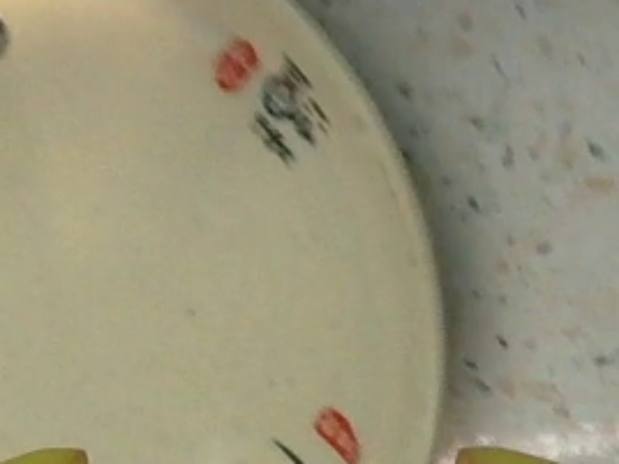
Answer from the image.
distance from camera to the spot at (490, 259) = 154 millimeters
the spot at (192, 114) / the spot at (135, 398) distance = 62 millimeters
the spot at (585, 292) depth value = 150 millimeters
